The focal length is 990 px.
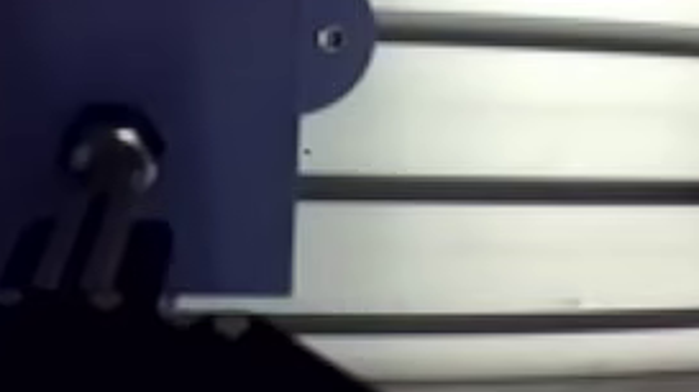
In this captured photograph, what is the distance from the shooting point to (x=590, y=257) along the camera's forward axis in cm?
30.5

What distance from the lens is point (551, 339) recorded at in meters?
0.322

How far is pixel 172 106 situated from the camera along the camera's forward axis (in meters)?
0.189

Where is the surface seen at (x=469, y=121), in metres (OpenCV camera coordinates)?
(0.034, -0.021, 0.277)

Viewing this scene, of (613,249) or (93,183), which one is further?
(613,249)

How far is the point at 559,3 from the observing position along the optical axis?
10.24 inches

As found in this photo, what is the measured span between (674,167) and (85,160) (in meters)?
0.184

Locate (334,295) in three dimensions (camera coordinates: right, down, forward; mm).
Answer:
(-5, 31, 303)

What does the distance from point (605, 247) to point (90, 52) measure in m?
0.183

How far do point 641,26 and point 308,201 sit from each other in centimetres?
11.0

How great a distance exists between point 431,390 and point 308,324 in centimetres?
4.9

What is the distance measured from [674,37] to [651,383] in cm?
12.7

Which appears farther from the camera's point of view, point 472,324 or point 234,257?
point 472,324

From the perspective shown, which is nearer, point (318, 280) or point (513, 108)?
point (513, 108)

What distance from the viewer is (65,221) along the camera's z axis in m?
0.162

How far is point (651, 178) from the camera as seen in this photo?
29.3cm

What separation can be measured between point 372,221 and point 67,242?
14.6 cm

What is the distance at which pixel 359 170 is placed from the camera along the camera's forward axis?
0.924 ft

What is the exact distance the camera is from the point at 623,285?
0.312m

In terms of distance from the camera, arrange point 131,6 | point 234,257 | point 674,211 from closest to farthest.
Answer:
1. point 131,6
2. point 234,257
3. point 674,211

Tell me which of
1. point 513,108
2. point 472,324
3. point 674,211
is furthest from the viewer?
point 472,324

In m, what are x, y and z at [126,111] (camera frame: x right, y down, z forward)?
(-0.043, -0.016, 0.187)

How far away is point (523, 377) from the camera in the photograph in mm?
330
